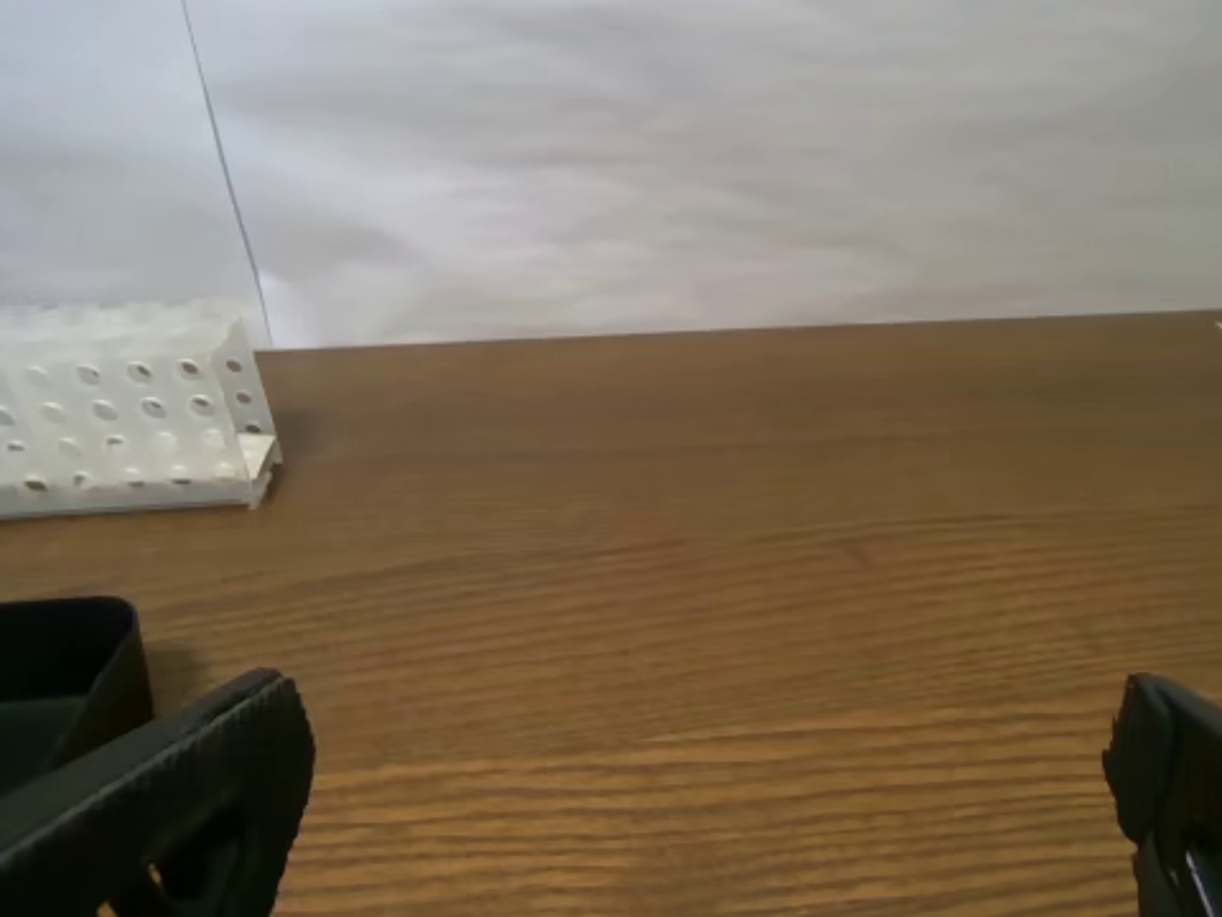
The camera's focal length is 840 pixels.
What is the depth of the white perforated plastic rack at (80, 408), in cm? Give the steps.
Real size ≈ 10.4 cm
Edges: (77, 306), (89, 509)
Apparent size = √((89 - 77)² + (509 - 306)²) = 203 px
Distance = focal length · real size / apparent size = 840 · 10.4 / 203 = 43.0 cm
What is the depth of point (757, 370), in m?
0.59
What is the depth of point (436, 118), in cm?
53.6
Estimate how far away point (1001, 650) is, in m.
0.36
